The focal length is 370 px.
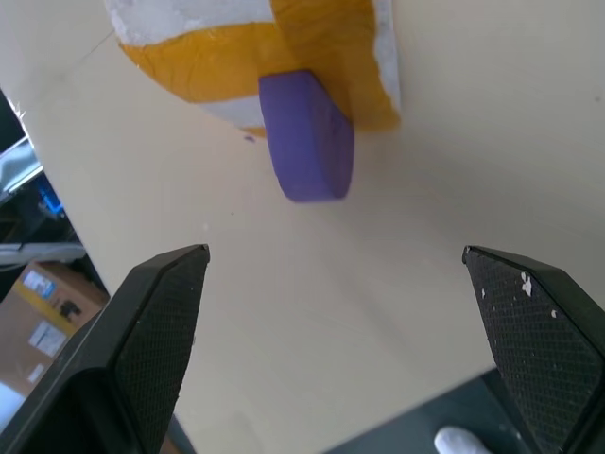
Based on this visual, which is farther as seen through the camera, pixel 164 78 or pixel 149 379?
pixel 164 78

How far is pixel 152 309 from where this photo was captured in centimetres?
6.8

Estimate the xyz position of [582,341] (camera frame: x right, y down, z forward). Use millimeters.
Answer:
(46, 19, 61)

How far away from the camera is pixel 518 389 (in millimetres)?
79

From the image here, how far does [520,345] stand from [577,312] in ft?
0.051

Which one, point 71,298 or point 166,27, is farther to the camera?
point 71,298

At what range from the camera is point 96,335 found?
0.198 ft

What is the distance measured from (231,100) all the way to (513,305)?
0.412 ft

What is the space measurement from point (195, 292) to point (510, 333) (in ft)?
0.240

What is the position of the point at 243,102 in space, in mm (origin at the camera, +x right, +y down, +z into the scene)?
(-25, -52, 155)

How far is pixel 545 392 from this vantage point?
0.070m

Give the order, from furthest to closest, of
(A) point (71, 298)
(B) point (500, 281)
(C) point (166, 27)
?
(A) point (71, 298)
(C) point (166, 27)
(B) point (500, 281)

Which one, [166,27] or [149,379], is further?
[166,27]

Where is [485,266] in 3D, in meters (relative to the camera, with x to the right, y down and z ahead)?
(0.046, 0.009, 0.092)

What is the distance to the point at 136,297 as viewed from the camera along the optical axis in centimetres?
6.8

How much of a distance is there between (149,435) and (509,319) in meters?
0.077

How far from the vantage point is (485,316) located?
0.307ft

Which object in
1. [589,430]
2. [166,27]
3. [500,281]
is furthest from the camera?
[166,27]

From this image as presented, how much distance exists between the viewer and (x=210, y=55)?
0.126 metres

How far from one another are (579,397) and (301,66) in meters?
0.122

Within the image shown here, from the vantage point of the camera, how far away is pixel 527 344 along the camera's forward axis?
0.075 metres

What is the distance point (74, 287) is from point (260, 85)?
104.1cm

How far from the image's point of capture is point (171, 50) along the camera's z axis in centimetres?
12.6
